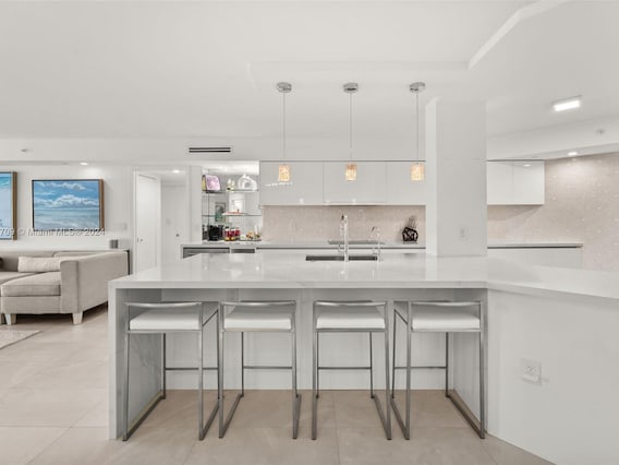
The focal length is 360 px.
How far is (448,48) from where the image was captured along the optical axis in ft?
8.51

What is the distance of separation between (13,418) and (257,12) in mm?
2931

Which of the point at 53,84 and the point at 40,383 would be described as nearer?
the point at 40,383

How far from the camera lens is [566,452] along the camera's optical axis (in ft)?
5.65

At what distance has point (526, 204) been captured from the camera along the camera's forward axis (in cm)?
519

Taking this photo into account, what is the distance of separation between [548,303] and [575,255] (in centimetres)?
386

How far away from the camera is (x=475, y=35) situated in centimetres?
241

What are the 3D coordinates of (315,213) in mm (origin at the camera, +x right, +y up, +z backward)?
(96, 301, -5624)

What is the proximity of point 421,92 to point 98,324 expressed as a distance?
4451 mm

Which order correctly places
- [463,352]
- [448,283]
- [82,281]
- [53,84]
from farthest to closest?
1. [82,281]
2. [53,84]
3. [463,352]
4. [448,283]

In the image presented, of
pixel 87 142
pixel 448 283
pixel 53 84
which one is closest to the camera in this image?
pixel 448 283

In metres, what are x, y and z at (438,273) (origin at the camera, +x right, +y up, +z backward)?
(0.81, -0.26, -2.23)

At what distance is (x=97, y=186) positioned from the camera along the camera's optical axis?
584 centimetres

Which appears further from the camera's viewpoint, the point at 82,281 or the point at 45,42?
the point at 82,281

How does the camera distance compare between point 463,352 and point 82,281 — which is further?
point 82,281

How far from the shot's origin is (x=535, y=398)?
1.84m

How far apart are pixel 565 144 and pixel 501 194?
0.98m

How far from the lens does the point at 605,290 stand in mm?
1645

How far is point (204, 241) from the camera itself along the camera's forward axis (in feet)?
18.2

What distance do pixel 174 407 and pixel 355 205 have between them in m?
3.89

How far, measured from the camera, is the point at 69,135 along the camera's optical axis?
5243 millimetres

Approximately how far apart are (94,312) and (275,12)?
180 inches

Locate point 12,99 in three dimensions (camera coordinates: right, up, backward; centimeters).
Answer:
(-311, 139, -378)
